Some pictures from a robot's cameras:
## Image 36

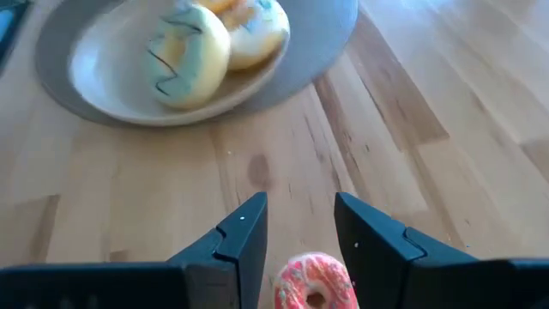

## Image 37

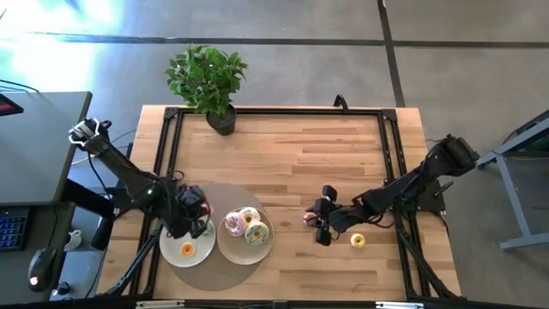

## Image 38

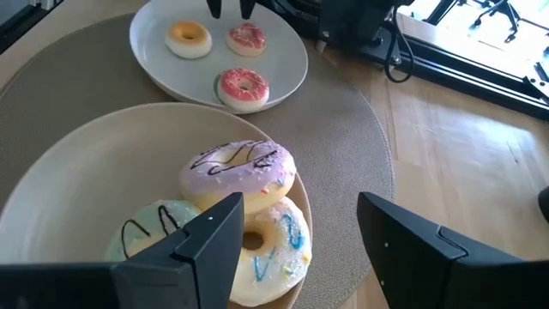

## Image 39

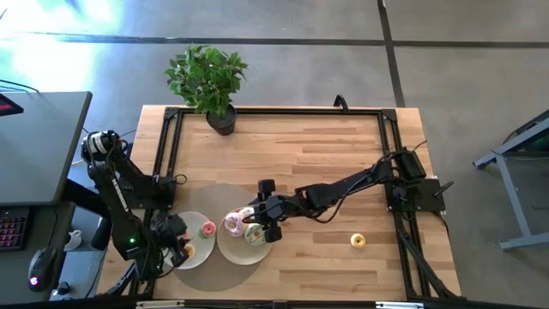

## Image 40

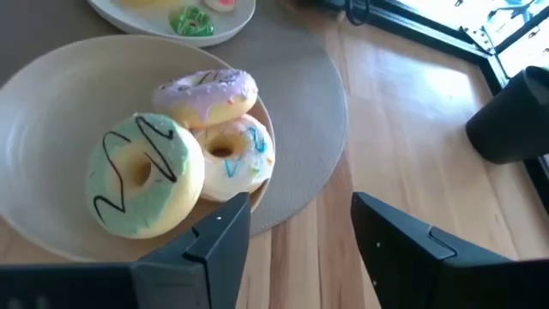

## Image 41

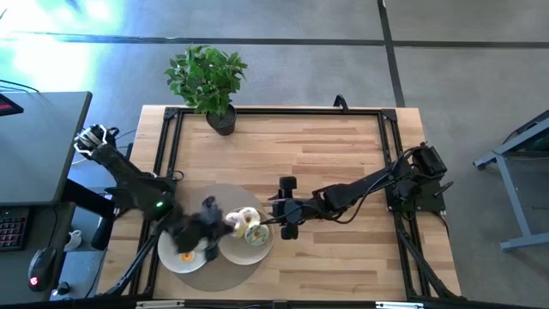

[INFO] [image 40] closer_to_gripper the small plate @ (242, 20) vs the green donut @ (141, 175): The green donut
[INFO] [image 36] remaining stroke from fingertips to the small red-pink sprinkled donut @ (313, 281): 27 mm
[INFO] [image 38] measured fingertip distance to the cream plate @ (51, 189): 185 mm
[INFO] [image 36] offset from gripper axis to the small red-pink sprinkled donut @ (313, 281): 9 mm to the right / 66 mm down
